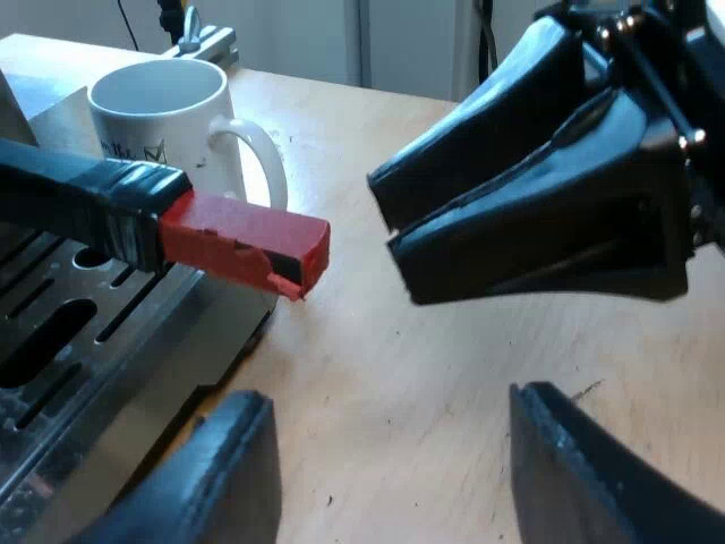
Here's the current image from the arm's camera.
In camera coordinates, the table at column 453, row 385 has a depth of 34.6 centimeters.
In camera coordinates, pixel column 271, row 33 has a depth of 125.4 centimeters.
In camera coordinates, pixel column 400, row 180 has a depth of 21.4 centimeters.
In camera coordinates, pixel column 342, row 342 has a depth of 37.1 centimeters.
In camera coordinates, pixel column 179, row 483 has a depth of 8.6 centimeters.
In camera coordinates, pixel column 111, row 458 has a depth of 26.9 centimeters.
